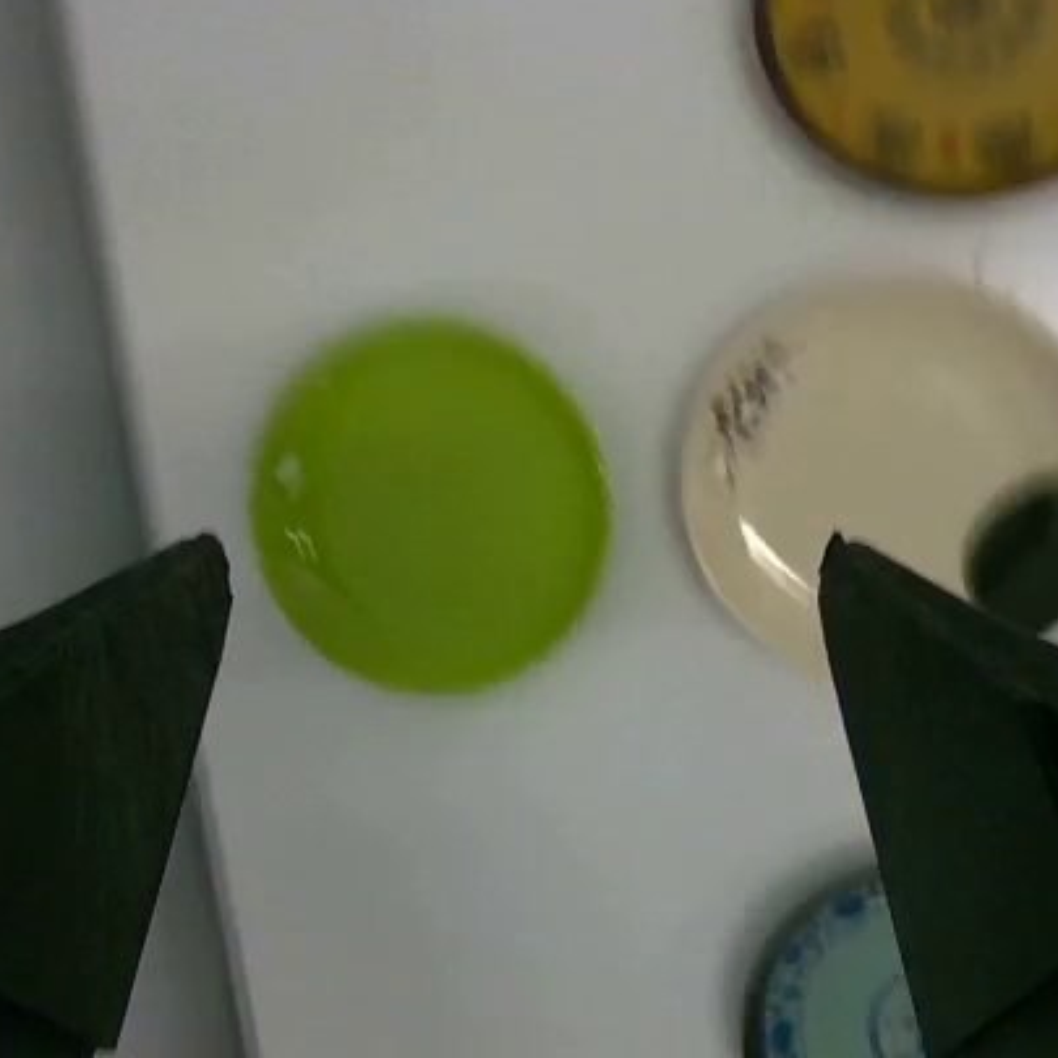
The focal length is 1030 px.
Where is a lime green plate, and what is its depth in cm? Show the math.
Pixel: (432, 484)
Opposite edges: (299, 377), (561, 639)
Size in pixels = √((561 - 299)² + (639 - 377)²) = 371 px
Physical size ≈ 14.6 cm
Distance = focal length × physical size / size in pixels = 1030 × 14.6 / 371 = 40.5 cm
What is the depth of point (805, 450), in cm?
37.5
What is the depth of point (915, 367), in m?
0.365
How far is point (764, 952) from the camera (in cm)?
39.9
